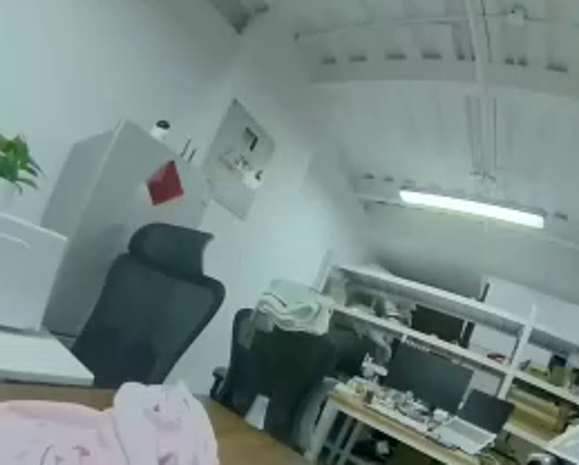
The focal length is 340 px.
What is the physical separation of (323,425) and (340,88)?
2499 mm

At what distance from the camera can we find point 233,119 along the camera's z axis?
2120 millimetres

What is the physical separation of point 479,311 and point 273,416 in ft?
7.422

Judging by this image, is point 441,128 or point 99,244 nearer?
point 99,244

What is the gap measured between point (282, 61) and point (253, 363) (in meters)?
2.002

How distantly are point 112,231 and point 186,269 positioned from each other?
0.386 meters

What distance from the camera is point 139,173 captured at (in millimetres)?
1310

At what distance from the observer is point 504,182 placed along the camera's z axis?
2850mm

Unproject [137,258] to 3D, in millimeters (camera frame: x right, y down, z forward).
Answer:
(-550, 69, 1188)

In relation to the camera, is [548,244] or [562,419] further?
[548,244]

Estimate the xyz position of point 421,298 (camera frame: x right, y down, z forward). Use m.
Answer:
(1.328, 0.596, 3.308)

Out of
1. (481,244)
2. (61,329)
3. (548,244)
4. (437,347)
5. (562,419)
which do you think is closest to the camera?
(61,329)

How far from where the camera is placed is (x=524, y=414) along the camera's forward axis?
210.4 cm

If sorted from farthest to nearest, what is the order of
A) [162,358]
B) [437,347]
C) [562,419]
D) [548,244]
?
1. [548,244]
2. [437,347]
3. [562,419]
4. [162,358]

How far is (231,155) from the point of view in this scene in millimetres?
2135

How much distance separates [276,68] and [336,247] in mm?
1966

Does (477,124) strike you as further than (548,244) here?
No

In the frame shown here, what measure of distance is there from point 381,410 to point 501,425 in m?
0.798

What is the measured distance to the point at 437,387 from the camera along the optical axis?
223.7 cm

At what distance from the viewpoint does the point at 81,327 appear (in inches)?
45.02

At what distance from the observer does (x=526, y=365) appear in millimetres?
2345

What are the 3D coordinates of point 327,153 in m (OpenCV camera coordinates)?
(0.348, -0.738, 3.319)

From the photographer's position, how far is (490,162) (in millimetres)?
2744
